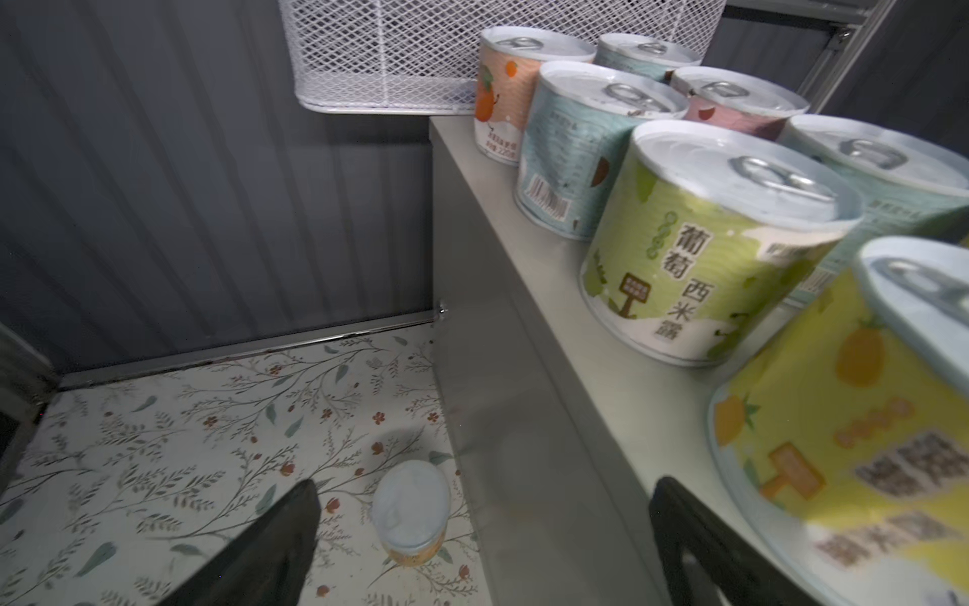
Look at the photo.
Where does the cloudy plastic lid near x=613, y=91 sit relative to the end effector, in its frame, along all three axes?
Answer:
right 6 cm; up 10 cm; forward 13 cm
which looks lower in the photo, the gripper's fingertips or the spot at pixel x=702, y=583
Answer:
the spot at pixel x=702, y=583
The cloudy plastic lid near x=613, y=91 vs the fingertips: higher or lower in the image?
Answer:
higher
